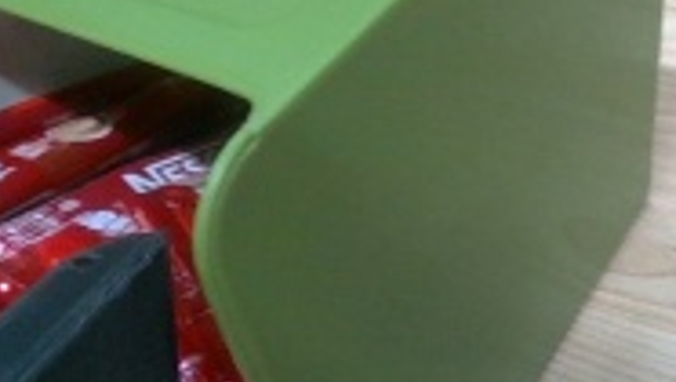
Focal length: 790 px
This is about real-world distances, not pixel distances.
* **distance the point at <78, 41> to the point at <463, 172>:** 11.8 cm.
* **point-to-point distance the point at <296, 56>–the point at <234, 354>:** 3.7 cm.
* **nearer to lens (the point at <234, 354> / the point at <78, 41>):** The point at <234, 354>.
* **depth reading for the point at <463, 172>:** 12.8 cm.
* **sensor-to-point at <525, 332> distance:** 17.7 cm.
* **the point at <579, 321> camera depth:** 20.8 cm.
